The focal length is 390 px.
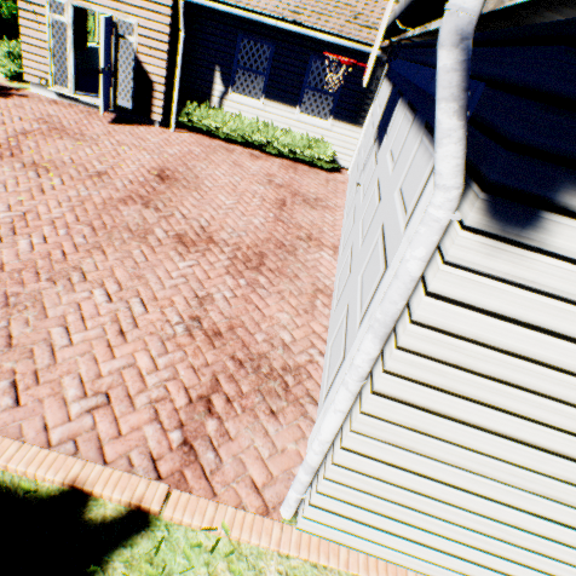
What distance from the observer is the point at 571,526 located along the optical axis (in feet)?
7.84

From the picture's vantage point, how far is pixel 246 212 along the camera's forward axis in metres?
7.34

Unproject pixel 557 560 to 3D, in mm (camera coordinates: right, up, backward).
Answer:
(1663, -1680, -2581)

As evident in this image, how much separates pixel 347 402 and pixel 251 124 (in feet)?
32.5

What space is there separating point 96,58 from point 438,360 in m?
16.3

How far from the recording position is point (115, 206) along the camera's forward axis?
631 centimetres

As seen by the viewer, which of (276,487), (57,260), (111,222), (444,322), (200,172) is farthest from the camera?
(200,172)

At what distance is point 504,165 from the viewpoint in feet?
4.63

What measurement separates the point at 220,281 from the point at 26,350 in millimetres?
2396

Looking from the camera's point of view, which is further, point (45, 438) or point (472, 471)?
point (45, 438)

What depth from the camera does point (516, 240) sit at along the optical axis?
155 centimetres

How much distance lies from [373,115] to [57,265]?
23.9ft

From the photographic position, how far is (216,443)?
3418 mm

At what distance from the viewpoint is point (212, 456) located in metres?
3.32

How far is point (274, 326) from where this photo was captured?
191 inches

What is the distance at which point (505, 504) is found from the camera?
2.39 metres

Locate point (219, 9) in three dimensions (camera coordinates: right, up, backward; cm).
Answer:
(-157, 641, -842)

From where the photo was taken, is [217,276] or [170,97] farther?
[170,97]

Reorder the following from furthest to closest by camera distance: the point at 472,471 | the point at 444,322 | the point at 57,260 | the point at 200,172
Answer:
the point at 200,172 → the point at 57,260 → the point at 472,471 → the point at 444,322

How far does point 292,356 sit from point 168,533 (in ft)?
6.99

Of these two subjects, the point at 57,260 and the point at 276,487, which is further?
the point at 57,260

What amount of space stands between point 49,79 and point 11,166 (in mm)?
5421

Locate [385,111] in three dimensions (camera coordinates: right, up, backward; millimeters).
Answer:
(1624, 2956, -6352)
